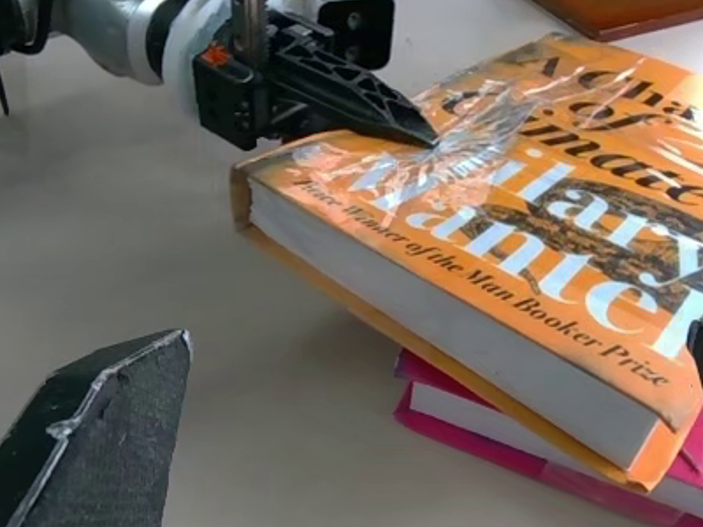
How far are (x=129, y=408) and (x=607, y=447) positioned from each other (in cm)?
12.9

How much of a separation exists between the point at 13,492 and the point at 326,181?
17.3 centimetres

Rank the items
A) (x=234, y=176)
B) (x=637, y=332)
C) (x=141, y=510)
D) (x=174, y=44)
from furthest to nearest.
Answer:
(x=174, y=44) > (x=234, y=176) > (x=637, y=332) > (x=141, y=510)

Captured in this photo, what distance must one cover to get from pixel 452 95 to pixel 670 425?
0.167 metres

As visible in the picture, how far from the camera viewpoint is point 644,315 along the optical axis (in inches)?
7.18

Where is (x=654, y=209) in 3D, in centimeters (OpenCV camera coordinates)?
(9.9, -1.7, 22.2)

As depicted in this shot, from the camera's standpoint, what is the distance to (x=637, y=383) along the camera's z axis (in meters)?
0.162

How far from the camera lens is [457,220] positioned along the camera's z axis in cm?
21.3

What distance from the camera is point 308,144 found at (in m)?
0.243

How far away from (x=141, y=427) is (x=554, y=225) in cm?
16.0

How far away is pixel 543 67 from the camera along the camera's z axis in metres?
0.305

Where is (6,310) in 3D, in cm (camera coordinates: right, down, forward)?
(-14.6, 2.0, 29.5)

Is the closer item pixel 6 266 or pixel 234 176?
pixel 234 176

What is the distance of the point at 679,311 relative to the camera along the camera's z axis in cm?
18.4

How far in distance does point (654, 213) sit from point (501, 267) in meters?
0.062

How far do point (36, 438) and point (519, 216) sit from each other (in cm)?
17.3

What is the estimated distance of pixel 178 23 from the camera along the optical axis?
11.23 inches

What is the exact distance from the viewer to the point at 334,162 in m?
0.237

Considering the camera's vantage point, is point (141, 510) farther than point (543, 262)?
No

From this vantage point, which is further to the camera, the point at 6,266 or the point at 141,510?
the point at 6,266

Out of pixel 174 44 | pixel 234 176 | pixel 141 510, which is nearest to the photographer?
pixel 141 510

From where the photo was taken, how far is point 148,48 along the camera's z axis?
297 mm

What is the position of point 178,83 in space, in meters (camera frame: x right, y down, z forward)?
(-0.071, -0.075, 0.290)
